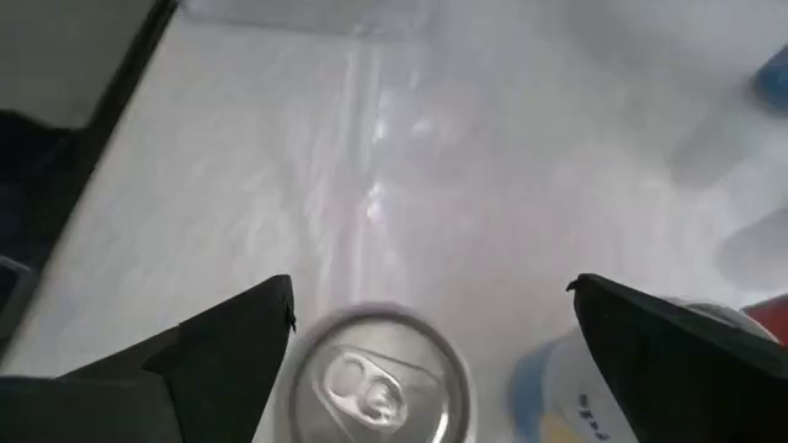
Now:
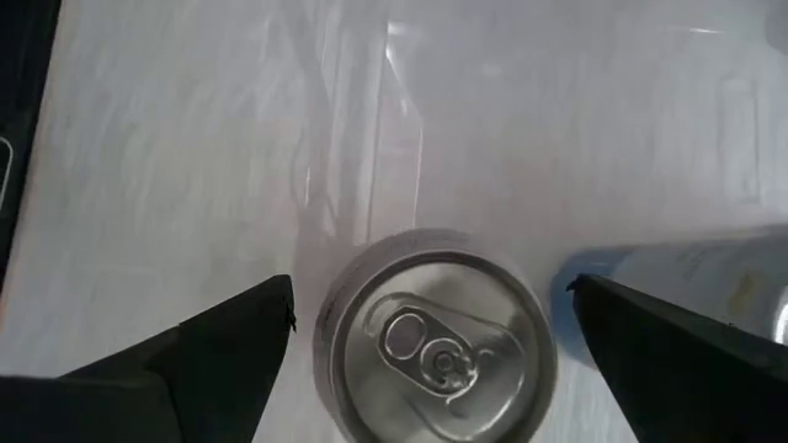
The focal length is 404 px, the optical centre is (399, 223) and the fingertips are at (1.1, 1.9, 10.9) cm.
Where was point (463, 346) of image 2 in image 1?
[396, 388]
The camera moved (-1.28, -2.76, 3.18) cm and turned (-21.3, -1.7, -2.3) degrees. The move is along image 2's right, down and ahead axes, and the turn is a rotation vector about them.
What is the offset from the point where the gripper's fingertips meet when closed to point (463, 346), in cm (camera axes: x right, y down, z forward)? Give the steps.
In image 1: (396, 388)
Lens distortion: small
Without the rotation = (396, 388) rotated by (21.3, 1.7, 2.3) degrees = (405, 229)
Shift in y = 229 - 346 = -117 px
Pixels from centre = 229 - 223 = 6 px
Depth = (focal length · move down - pixels from centre · move ahead) / shift = (404 · (-2.76) - 6 · 3.18) / (-117) = (-1115.04 - 19.08) / (-117) = -1134.12 / (-117) = 9.7 cm
Right of the camera = (x - centre x) · depth / focal length = (463 - 399) · 9.7 / 404 = 1.5 cm
Down from the camera = (y - centre y) · depth / focal length = (346 - 223) · 9.7 / 404 = 3.0 cm
Offset = (right, down, depth) - fingertips = (1.5, 3.0, 9.7) - (1.1, 1.9, 10.9) = (0.4, 1.1, -1.2) cm
Between the fingers? yes
